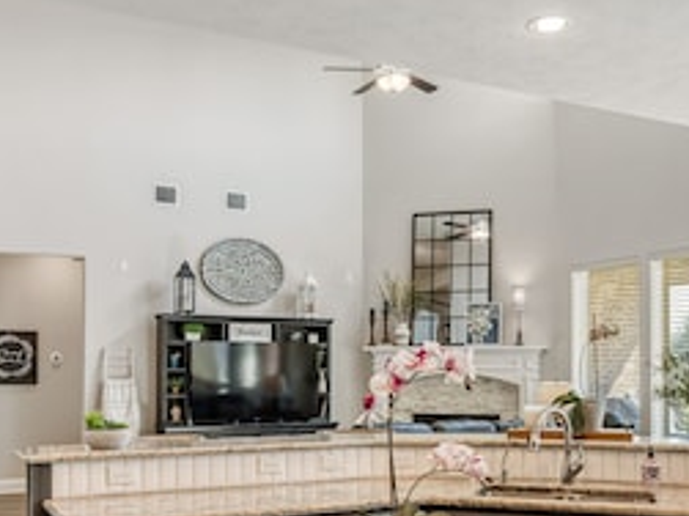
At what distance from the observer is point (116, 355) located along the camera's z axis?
880 cm

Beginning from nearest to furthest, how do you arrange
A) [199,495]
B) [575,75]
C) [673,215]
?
[199,495]
[575,75]
[673,215]

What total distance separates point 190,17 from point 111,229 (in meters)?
5.67

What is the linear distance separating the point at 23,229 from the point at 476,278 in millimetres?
4828

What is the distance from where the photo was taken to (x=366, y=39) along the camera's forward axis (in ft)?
12.6

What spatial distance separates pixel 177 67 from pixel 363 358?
375 cm

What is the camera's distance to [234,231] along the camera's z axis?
9667mm

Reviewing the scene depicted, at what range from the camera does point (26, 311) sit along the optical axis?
9.65 meters

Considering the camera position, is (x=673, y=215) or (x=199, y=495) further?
(x=673, y=215)

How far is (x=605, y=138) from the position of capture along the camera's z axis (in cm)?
910

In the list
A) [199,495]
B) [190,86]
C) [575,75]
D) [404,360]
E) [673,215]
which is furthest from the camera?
[190,86]

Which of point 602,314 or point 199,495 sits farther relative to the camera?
point 602,314

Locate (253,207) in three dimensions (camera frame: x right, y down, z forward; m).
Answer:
(-1.00, -0.52, 9.82)

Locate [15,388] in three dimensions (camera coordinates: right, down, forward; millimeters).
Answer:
(-3598, 1444, 9462)

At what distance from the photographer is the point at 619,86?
14.5 feet

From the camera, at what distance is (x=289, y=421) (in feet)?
30.6

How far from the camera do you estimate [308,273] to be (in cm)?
999

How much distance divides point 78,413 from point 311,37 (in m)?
6.73

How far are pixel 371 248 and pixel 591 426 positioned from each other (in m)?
6.62

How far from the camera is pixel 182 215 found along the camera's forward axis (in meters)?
9.39

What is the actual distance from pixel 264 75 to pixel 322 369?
3335 mm

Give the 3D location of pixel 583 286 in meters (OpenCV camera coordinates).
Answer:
(2.51, 0.33, 9.23)

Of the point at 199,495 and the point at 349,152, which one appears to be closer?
the point at 199,495
